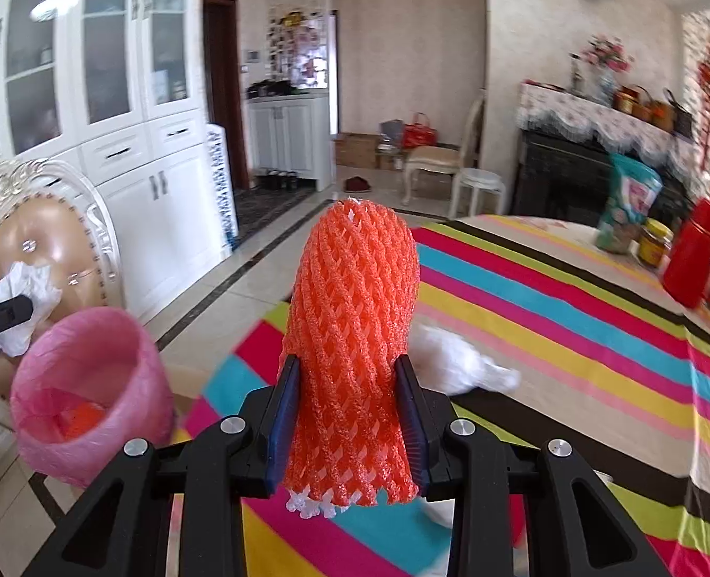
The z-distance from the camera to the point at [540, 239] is 64.1 centimetres.
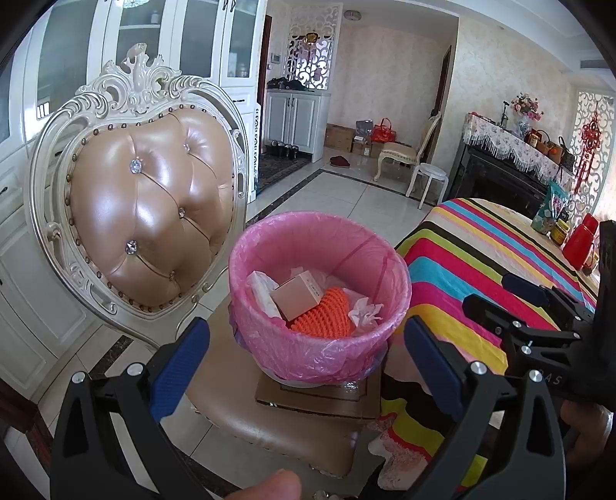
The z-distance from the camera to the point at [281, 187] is 234.6 centimetres.
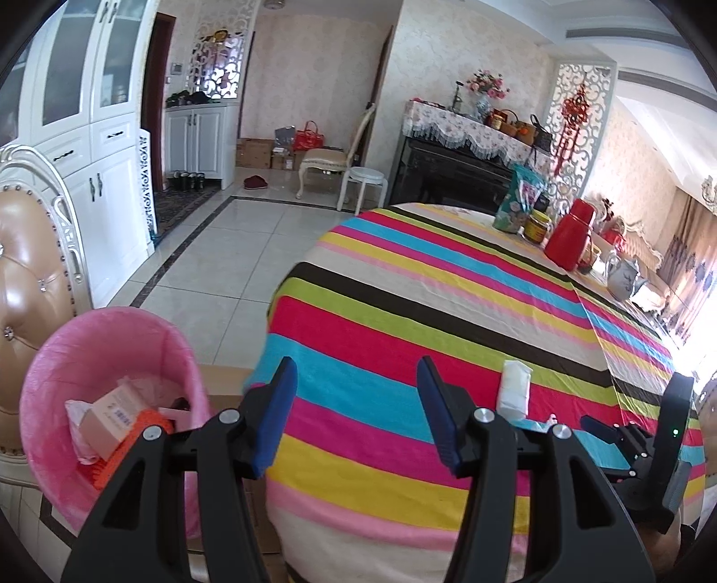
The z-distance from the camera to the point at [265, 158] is 335.9 centimetres.
